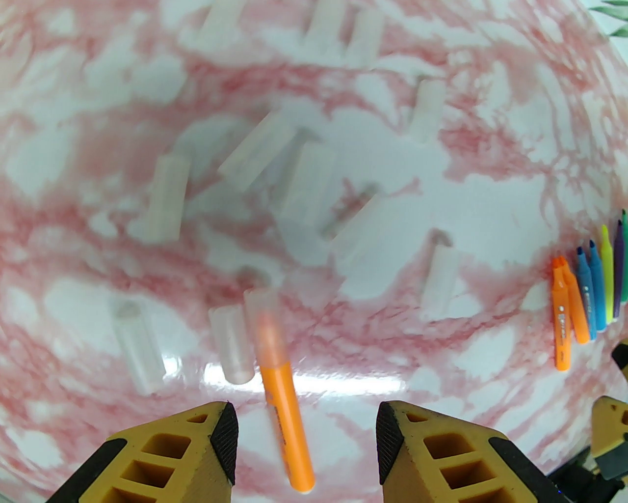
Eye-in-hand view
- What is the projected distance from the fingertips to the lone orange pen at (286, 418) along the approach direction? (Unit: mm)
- 36 millimetres
